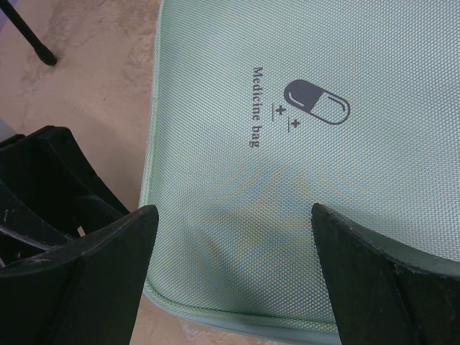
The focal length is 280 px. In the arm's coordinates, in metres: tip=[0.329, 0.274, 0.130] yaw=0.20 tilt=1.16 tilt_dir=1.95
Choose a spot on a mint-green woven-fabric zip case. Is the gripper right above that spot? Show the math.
Mint-green woven-fabric zip case: pixel (292, 104)
Going straight down, the gripper lands at: (242, 213)
Error right in the image: about 0.032 m
Error up in the image: about 0.063 m
Image right, in the arm's axes = (cos(yaw), sin(yaw)) = (cos(0.20), sin(0.20)) = (0.980, 0.199)
Image up, in the arm's axes = (-sin(yaw), cos(yaw)) = (-0.199, 0.980)
Move = error right * image right + error up * image up = 0.032 * (0.980, 0.199) + 0.063 * (-0.199, 0.980) = (0.019, 0.068) m
New position = tip + move = (0.329, 0.274) + (0.019, 0.068) = (0.348, 0.342) m
Distance to move = sqrt(0.019^2 + 0.068^2) = 0.071 m
Lined up (within 0.02 m)? 0.071 >= 0.02, so no
